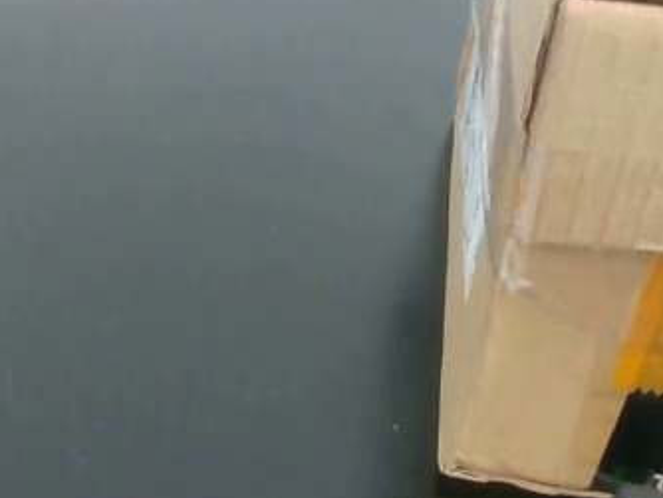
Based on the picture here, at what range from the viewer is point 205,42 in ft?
1.635

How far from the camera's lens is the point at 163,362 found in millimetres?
344

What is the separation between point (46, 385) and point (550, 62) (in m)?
0.176

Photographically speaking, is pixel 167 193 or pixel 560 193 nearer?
pixel 560 193

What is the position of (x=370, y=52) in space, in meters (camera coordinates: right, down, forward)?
(0.015, -0.080, 0.500)

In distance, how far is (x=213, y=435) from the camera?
0.323 m

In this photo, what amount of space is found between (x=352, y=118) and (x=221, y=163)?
0.193 ft

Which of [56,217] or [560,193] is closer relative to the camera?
[560,193]

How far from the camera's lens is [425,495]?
31.3 centimetres

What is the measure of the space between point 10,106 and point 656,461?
0.879 ft

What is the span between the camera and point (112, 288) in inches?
14.50

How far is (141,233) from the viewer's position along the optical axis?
0.392m

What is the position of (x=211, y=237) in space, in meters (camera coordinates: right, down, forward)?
(-0.039, -0.004, 0.393)

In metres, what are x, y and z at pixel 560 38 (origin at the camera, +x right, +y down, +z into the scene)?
(0.040, -0.037, 0.219)

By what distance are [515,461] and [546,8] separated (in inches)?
5.06

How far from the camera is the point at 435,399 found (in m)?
0.341

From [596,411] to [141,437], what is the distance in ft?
0.387

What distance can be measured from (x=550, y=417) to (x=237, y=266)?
125 millimetres

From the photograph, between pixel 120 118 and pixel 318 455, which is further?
pixel 120 118

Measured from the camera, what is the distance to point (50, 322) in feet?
1.160

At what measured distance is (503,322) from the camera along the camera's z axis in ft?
0.902
